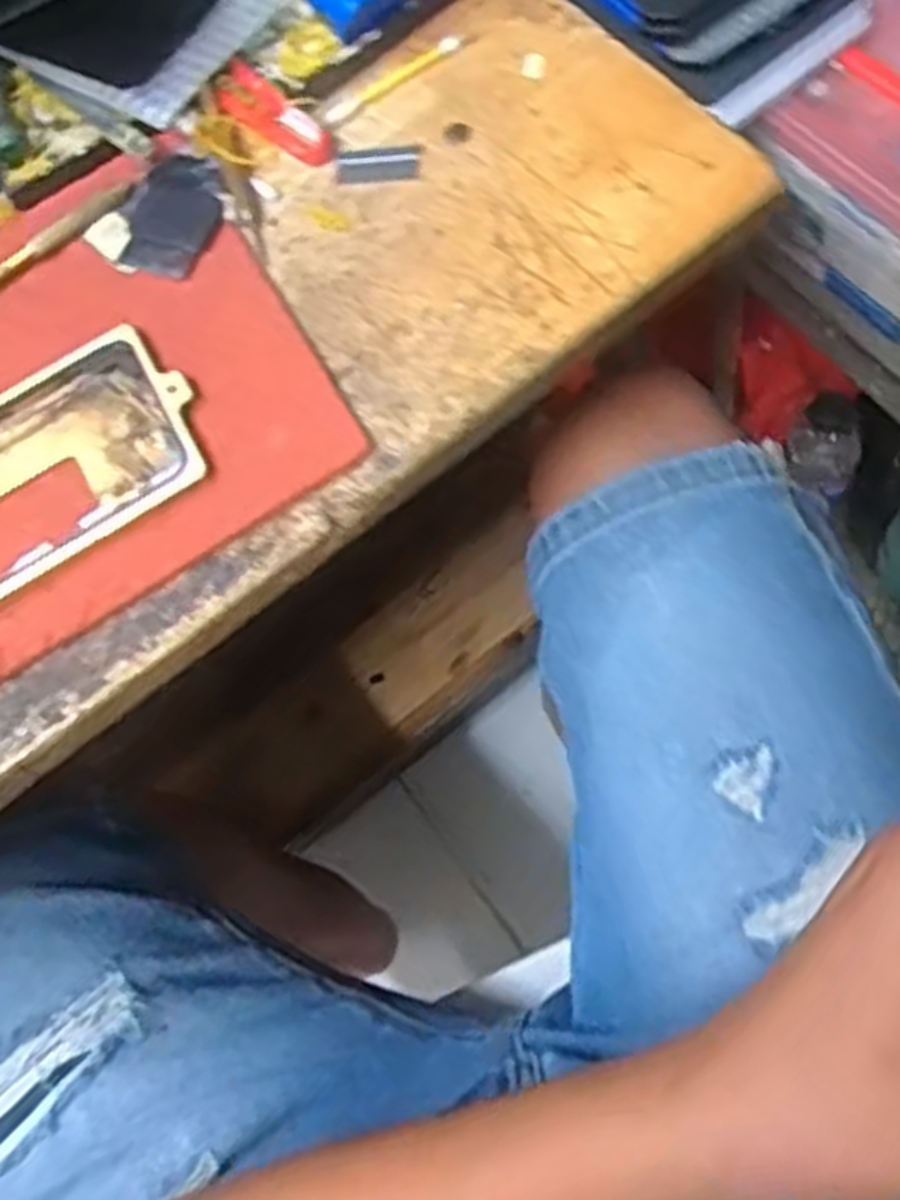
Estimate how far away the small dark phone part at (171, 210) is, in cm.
48.5
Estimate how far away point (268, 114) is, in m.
0.49
